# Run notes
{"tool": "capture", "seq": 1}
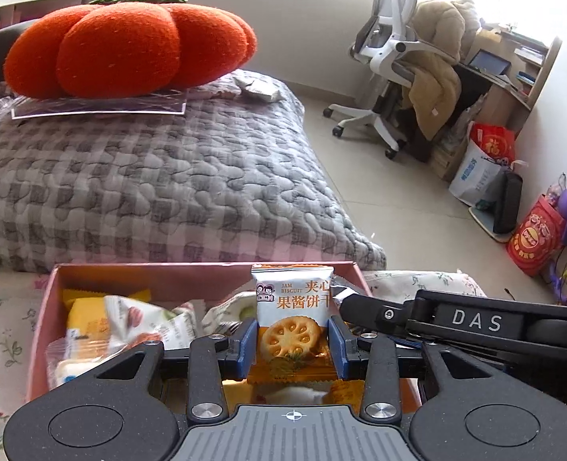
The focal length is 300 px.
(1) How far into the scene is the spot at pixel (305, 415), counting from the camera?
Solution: ~57 mm
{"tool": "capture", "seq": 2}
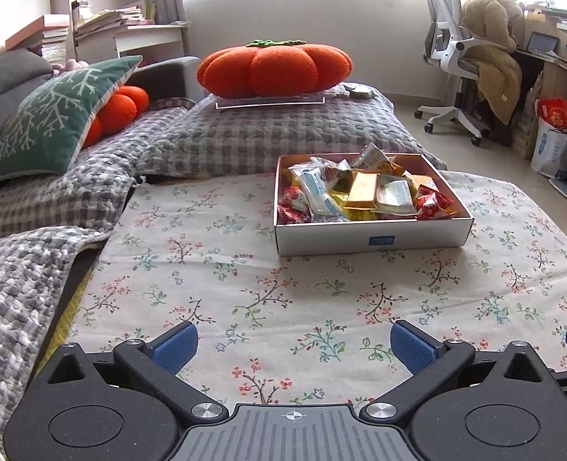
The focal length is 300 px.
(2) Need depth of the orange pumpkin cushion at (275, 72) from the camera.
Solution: ~543 mm
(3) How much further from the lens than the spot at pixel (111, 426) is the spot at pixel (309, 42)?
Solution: ~1885 mm
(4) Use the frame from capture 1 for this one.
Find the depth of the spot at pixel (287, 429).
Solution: ~53 mm
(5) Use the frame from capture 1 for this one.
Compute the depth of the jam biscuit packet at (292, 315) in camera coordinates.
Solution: ~152 mm
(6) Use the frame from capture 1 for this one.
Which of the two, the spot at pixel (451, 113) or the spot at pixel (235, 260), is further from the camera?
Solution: The spot at pixel (451, 113)
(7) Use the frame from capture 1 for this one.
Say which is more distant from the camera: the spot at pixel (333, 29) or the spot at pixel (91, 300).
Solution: The spot at pixel (333, 29)
